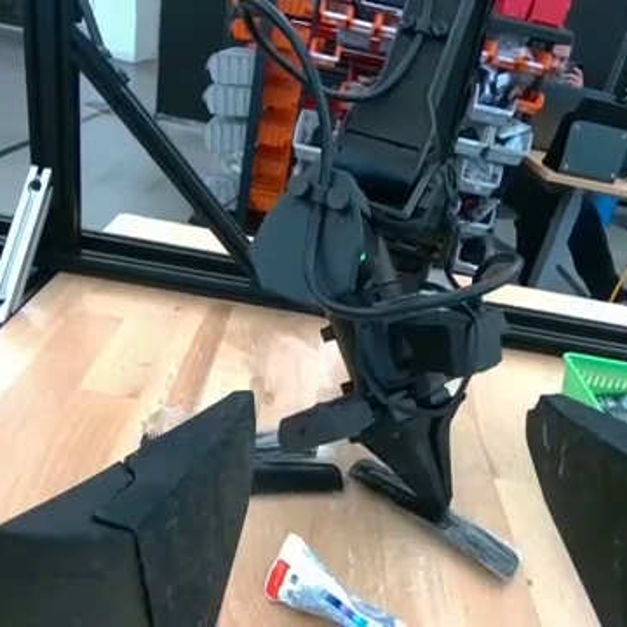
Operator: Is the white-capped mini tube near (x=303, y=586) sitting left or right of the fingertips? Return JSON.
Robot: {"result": "left"}
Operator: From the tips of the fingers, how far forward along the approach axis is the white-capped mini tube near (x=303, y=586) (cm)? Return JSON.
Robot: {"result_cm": 13.5}
